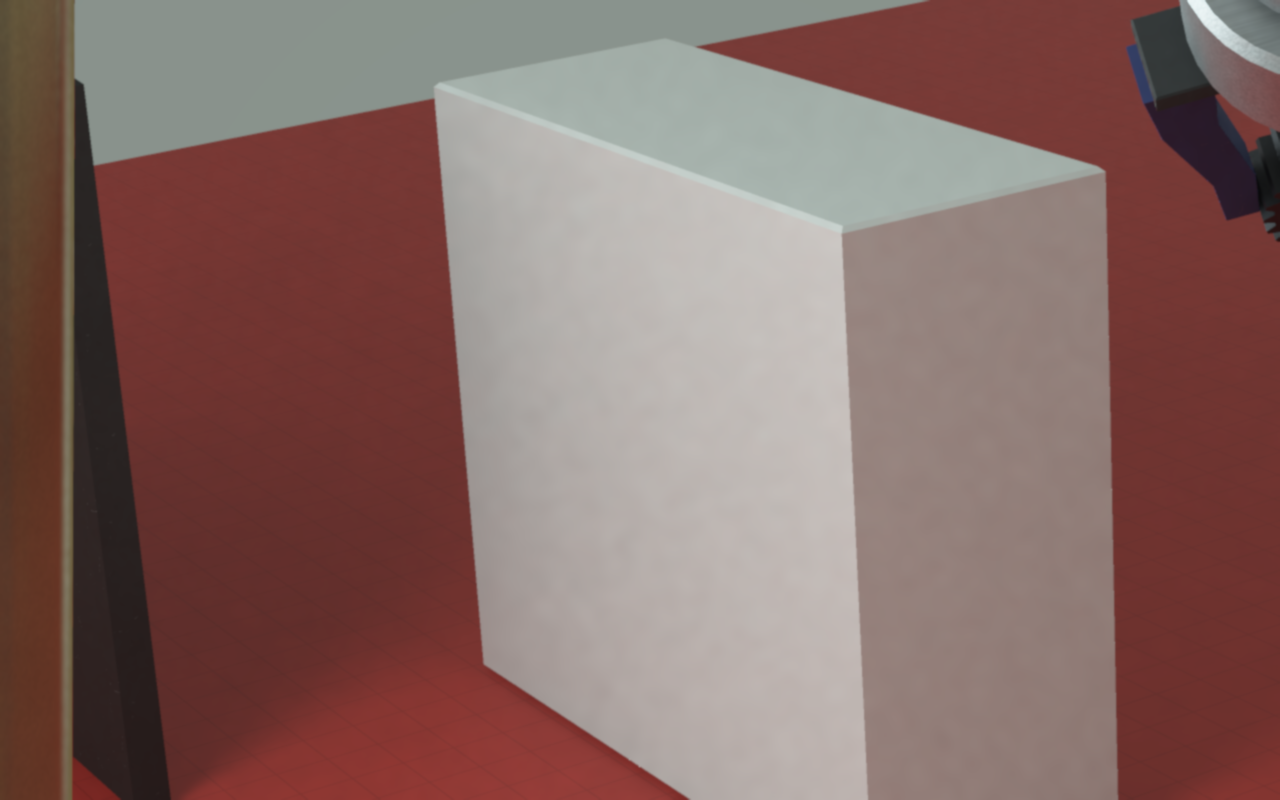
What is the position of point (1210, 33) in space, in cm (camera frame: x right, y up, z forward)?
(12.0, 7.7, 69.3)

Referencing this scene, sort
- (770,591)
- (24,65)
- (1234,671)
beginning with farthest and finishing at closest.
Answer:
(1234,671)
(770,591)
(24,65)

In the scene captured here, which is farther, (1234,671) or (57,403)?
(1234,671)

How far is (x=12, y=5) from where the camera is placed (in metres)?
0.369

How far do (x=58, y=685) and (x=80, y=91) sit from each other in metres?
2.204

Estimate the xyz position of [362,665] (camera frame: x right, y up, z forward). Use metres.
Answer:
(-0.254, -0.243, 3.005)

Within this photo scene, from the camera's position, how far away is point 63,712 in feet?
1.305

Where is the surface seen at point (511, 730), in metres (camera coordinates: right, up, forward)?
(-0.111, -0.287, 2.848)

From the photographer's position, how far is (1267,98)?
698mm

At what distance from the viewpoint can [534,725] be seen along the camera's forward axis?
2.855 metres

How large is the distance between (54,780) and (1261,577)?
9.030 feet

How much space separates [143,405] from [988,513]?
157.0 centimetres

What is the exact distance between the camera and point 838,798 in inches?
97.54

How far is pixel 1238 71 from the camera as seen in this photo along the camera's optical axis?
0.696 m

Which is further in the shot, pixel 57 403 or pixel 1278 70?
pixel 1278 70

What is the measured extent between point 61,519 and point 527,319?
7.745 feet

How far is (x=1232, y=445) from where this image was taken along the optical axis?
3.407 m

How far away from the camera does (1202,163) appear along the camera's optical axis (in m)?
0.764

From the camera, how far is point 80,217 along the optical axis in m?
2.576

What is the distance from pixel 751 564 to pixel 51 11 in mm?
2150

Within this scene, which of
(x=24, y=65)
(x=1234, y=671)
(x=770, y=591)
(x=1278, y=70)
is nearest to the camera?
(x=24, y=65)

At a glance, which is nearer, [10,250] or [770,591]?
[10,250]

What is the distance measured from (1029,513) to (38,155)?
6.923ft
